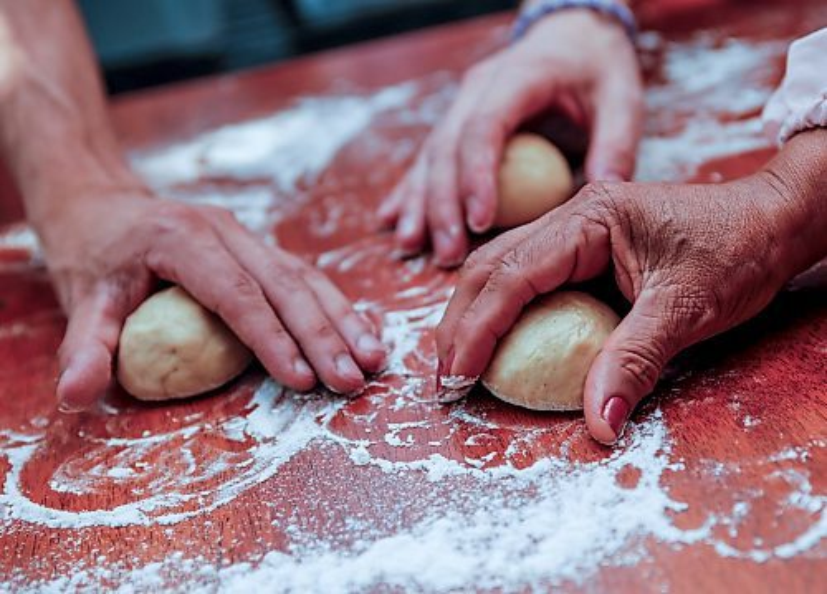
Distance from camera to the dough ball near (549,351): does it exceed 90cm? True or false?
false
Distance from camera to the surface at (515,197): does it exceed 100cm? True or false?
false
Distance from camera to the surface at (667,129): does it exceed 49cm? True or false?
true
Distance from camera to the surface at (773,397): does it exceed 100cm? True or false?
false
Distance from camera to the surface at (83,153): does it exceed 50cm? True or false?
true
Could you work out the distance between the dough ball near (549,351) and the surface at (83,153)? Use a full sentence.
The direct distance between the dough ball near (549,351) and the surface at (83,153) works out to 35.0cm.
